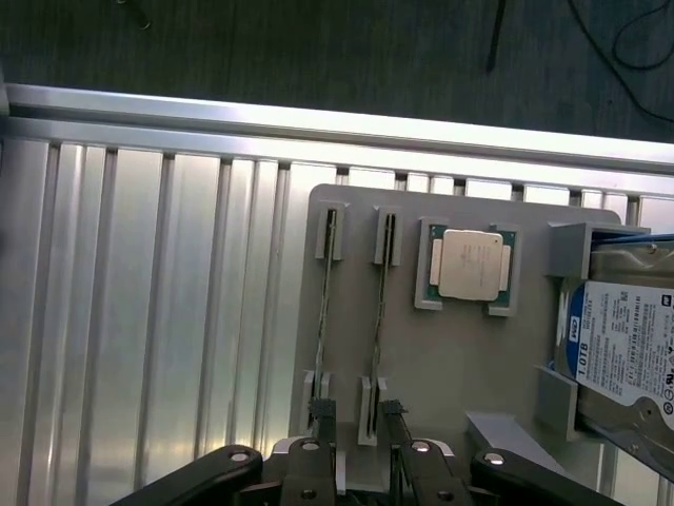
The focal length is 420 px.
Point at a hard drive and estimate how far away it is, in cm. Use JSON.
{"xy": [616, 315], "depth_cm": 21.1}
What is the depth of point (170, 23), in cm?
112.9
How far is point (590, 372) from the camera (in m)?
0.228
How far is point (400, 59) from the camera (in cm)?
113.3
